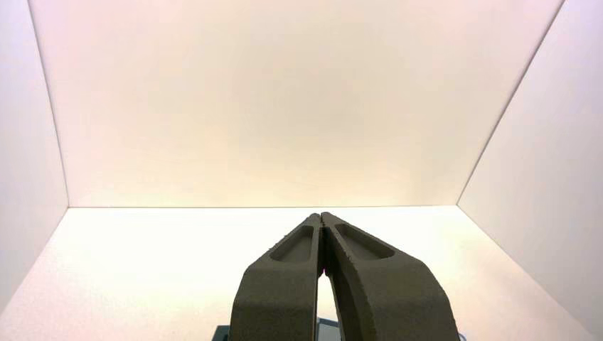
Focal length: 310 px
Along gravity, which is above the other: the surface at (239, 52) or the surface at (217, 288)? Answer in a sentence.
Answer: The one that's higher is the surface at (239, 52).
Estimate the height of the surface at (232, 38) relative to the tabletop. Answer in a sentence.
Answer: The surface at (232, 38) is 41.5 cm above the tabletop.
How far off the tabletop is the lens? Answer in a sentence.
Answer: The camera is 51.6 cm above the tabletop.
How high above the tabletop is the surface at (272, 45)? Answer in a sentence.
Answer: The surface at (272, 45) is 41.3 cm above the tabletop.
